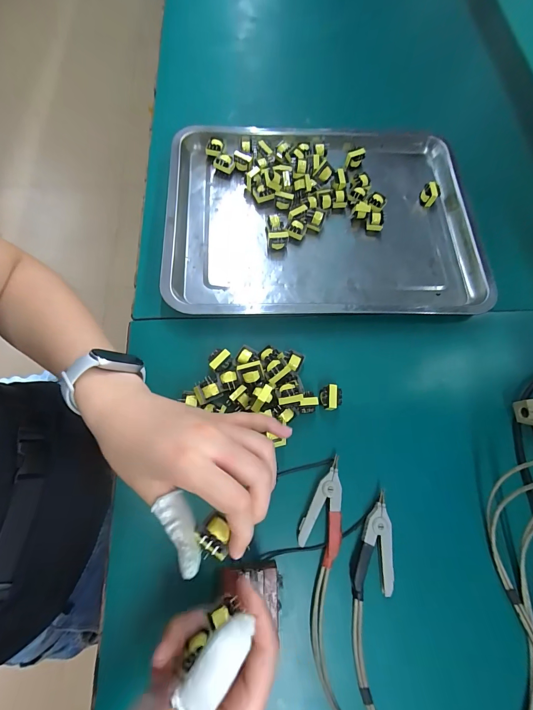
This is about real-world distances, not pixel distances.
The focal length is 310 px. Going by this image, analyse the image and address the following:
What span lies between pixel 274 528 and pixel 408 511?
0.493 ft

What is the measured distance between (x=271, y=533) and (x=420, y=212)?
1.466 ft

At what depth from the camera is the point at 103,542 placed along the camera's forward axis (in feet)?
1.193

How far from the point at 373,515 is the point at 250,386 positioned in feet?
0.560

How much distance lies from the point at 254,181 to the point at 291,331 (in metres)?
0.213

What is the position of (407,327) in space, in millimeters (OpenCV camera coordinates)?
(160, -31, 355)

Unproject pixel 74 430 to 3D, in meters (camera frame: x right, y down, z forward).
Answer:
(-0.231, 0.091, 0.378)

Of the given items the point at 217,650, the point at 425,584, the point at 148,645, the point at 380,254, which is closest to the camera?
the point at 217,650

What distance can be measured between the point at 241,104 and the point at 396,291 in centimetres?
68.7

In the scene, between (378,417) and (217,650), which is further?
(378,417)

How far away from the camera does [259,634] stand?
0.679 ft

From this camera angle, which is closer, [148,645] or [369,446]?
[148,645]

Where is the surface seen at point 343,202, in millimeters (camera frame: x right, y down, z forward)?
(100, -200, 409)

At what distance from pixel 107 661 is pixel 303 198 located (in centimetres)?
51.6

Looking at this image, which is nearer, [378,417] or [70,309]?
[70,309]

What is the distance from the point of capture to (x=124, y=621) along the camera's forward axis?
0.285 meters

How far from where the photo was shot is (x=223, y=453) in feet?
0.689

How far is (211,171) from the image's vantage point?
43.4cm

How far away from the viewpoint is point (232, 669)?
0.187 m

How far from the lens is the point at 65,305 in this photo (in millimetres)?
311

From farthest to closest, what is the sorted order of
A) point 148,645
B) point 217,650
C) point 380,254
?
1. point 380,254
2. point 148,645
3. point 217,650

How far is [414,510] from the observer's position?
337 millimetres

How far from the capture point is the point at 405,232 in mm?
414
